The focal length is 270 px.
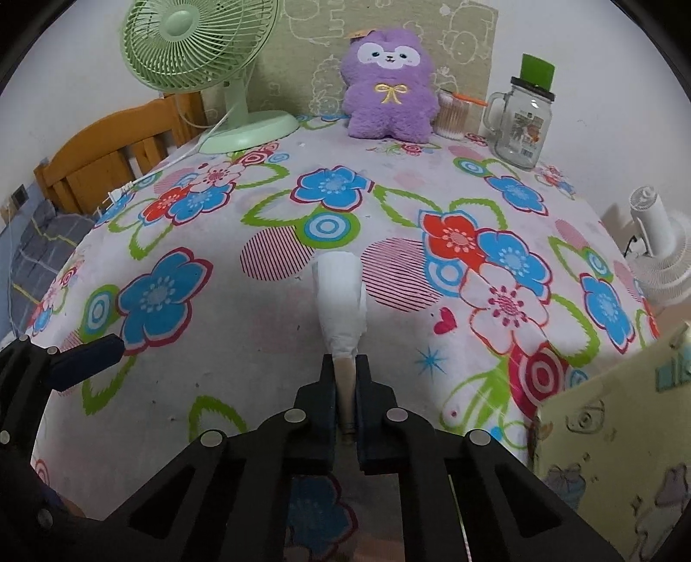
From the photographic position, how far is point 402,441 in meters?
0.071

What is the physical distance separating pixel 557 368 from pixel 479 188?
0.677 feet

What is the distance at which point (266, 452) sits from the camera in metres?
0.063

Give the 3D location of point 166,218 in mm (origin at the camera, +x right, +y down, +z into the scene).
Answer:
(-182, -80, 221)

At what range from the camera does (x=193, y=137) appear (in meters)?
0.421

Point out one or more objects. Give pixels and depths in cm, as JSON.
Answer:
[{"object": "paper roll", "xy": [339, 298], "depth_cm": 12.3}, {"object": "flowered tablecloth", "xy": [216, 329], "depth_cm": 14.4}]

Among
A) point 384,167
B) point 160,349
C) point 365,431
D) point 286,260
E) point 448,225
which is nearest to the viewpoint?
point 365,431

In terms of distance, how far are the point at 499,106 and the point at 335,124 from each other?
28.2cm

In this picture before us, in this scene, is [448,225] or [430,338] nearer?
[430,338]

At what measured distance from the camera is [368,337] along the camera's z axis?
0.468 ft

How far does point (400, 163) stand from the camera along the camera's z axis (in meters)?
0.275

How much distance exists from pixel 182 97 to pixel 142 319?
19.30 inches

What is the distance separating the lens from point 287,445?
0.068 metres

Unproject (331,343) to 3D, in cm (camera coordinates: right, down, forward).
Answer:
(-0.5, 2.0, 11.4)

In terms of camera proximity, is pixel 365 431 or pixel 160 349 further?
pixel 160 349

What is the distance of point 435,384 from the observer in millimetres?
125

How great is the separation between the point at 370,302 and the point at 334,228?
7.2 centimetres

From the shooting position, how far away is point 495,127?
1.047ft
